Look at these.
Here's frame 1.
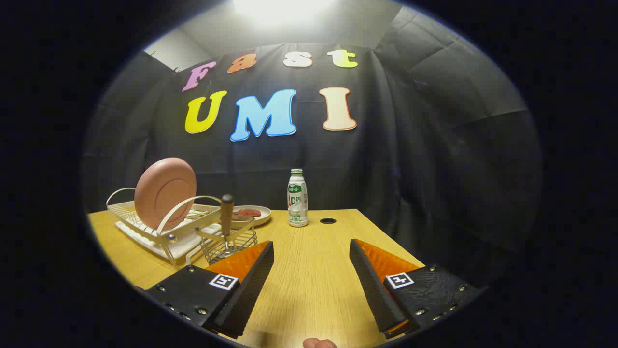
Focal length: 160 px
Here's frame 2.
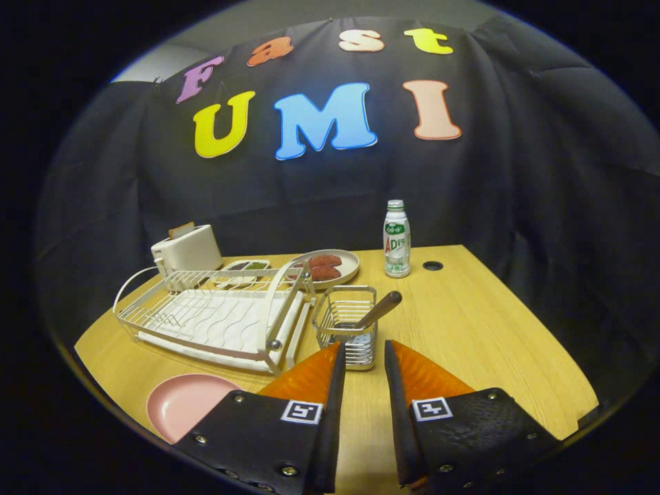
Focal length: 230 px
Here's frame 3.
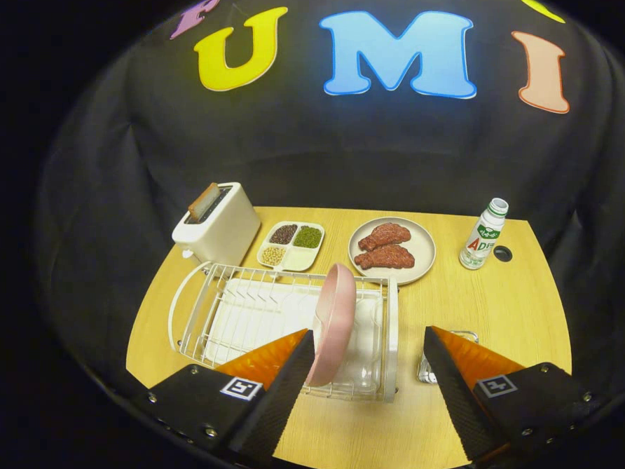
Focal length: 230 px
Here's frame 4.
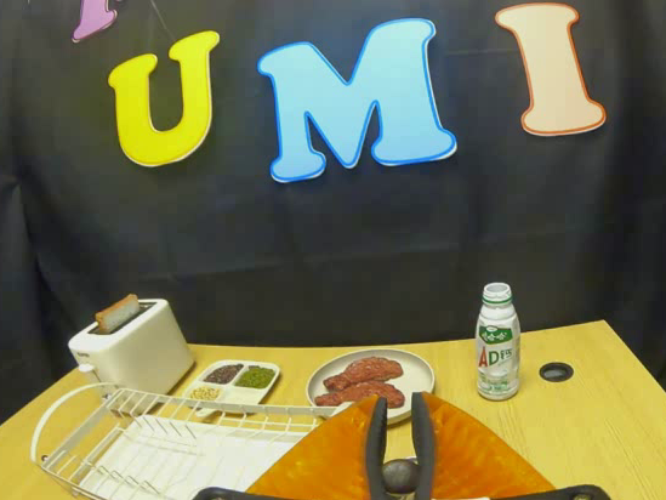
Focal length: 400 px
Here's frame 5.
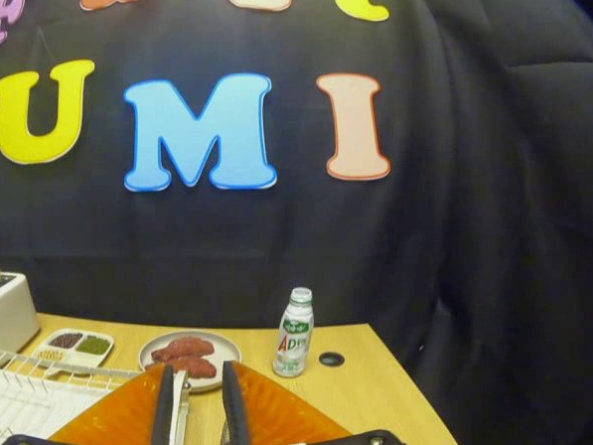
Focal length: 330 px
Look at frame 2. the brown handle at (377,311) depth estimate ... 7 in
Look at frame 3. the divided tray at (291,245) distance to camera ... 22 in
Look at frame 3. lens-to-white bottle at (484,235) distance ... 13 in
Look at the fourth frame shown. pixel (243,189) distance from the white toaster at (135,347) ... 15 in
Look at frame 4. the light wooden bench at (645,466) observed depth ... 11 in
